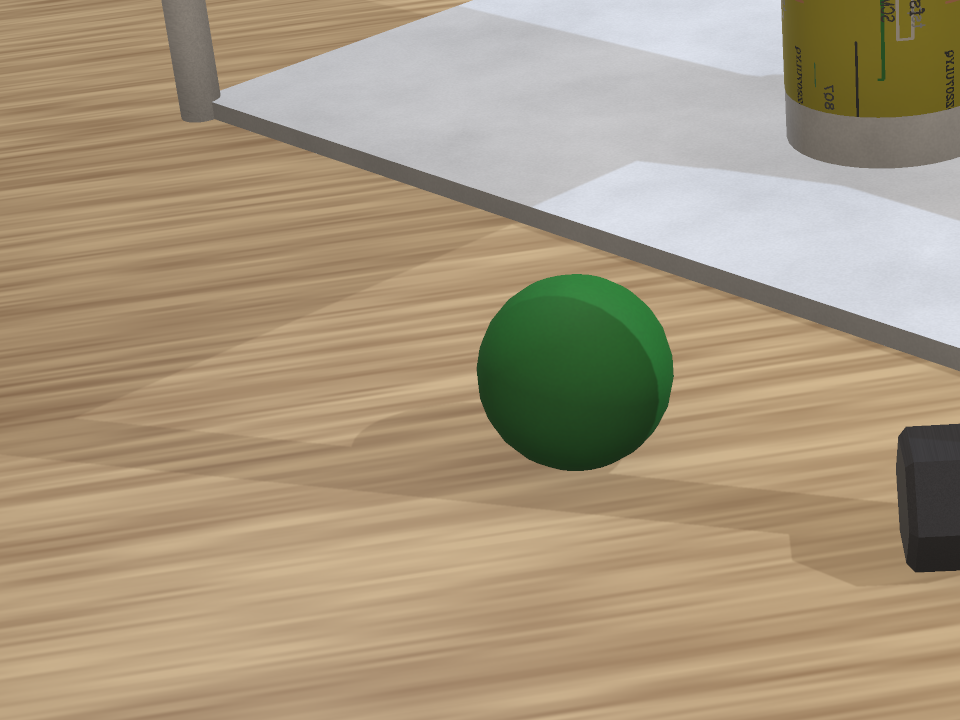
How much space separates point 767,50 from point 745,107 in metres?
0.052

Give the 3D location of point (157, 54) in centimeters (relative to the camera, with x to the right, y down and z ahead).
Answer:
(-11.6, -11.0, 77.8)

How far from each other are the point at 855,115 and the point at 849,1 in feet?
0.106

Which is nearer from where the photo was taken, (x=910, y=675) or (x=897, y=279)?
(x=910, y=675)

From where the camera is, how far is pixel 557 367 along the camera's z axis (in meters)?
0.449

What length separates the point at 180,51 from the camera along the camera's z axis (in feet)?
2.288

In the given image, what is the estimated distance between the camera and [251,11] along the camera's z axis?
815mm

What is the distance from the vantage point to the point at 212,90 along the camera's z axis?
70.5cm

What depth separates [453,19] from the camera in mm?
760

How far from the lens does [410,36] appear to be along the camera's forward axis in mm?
748

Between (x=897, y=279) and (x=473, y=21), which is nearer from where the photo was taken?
(x=897, y=279)

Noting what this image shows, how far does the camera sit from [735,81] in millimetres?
673

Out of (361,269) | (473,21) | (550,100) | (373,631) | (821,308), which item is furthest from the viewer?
(473,21)

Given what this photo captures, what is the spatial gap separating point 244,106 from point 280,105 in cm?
1.2

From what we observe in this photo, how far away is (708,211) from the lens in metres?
0.583

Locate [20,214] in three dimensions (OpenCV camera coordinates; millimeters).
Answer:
(-138, -44, 649)

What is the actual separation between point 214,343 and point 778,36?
249 mm

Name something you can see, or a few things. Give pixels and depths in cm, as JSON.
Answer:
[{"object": "ball", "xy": [575, 372], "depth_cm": 44.9}]
